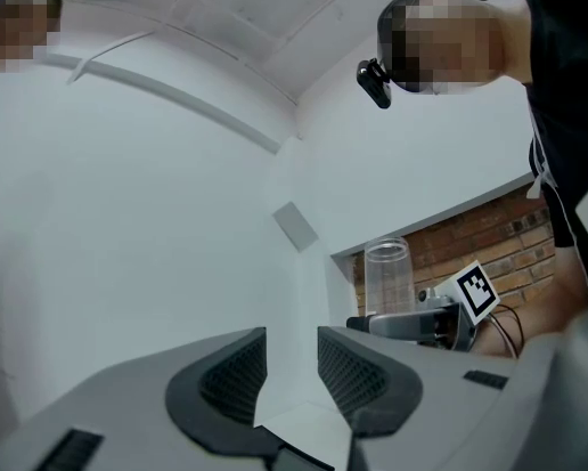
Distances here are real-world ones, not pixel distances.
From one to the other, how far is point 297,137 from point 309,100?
1.609 ft

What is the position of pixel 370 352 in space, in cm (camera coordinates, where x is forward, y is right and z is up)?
(6.9, 3.8, -5.7)

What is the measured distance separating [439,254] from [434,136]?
484mm

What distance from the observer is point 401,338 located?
0.14 metres

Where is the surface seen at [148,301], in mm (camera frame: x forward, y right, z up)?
(386, -420, -184)

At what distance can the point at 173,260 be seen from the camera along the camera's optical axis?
482 mm

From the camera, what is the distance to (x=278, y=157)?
102.4 cm

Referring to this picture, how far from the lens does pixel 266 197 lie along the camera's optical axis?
0.87 metres

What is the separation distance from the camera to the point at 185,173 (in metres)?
0.61

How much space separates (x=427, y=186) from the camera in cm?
52.7

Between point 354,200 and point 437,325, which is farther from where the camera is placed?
point 354,200

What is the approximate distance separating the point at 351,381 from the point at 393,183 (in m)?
0.73

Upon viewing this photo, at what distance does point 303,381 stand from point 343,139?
125.2 centimetres

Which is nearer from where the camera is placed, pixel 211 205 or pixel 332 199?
pixel 211 205

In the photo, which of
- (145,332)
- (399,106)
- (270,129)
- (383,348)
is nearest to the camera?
(383,348)

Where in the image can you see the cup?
(388, 276)

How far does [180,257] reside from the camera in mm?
500

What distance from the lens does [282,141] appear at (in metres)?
1.07
